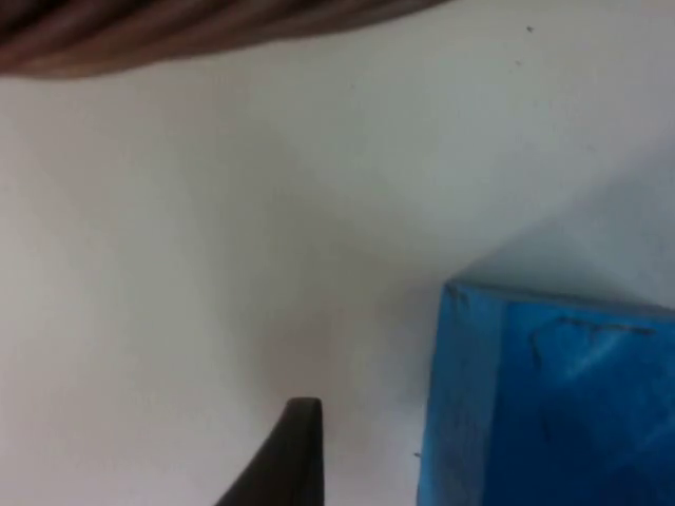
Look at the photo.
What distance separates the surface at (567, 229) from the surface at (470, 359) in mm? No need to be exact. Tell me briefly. Somewhere around 48 mm.
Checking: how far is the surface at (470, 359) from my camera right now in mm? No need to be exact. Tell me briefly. Maybe 102 mm.
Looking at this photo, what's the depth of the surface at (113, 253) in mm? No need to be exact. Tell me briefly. 135 mm.
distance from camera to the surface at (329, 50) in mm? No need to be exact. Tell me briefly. Roughly 134 mm.
